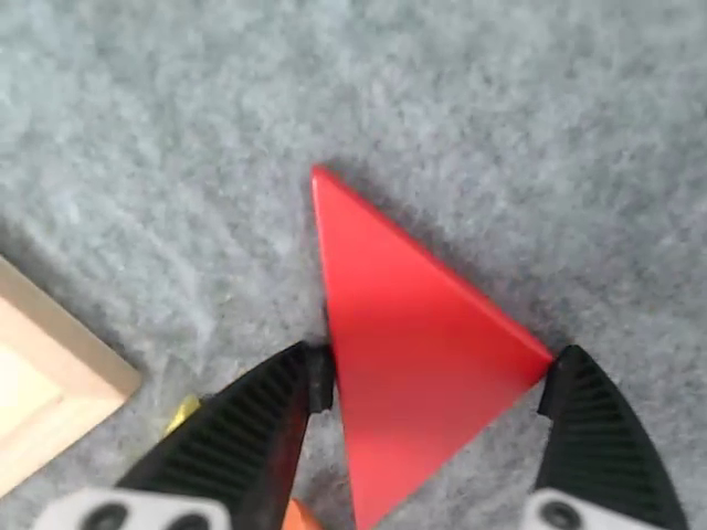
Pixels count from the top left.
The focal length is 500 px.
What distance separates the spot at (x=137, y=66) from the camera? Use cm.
I'd estimate 9.2 cm.
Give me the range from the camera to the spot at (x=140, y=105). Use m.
Its depth is about 0.095 m.
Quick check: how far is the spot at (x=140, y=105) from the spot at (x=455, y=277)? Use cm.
About 7.1 cm.
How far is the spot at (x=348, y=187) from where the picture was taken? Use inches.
About 4.0 in.
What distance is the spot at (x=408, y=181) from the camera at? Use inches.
The camera is 4.0 in from the spot at (x=408, y=181).
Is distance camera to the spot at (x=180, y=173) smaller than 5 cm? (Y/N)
N
